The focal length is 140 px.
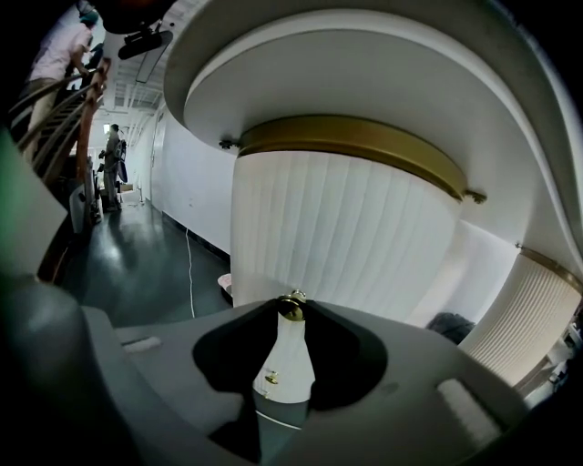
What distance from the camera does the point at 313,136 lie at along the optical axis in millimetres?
96

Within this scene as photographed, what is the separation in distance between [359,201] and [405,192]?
3.8 cm

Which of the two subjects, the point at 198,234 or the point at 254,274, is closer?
the point at 254,274

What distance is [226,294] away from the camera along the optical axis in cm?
73.1

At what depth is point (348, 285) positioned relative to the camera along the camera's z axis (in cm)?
10.6

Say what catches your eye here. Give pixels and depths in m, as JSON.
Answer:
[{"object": "small round brass knob", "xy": [292, 304], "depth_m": 0.102}]

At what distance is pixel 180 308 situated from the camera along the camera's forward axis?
0.577 metres

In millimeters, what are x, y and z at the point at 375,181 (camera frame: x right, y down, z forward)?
(63, -37, 89)

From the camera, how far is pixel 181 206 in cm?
128.9

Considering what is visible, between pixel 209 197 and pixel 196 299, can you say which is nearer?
pixel 196 299

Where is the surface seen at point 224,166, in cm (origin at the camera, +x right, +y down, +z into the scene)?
(-46.2, -46.2, 85.8)

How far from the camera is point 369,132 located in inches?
3.19

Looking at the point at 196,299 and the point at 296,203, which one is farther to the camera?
the point at 196,299

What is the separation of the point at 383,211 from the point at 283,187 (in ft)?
0.262

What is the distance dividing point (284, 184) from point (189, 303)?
0.890 meters

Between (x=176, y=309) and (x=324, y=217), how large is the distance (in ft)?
2.979

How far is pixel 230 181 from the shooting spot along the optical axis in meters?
0.859

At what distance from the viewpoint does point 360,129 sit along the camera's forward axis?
0.272ft
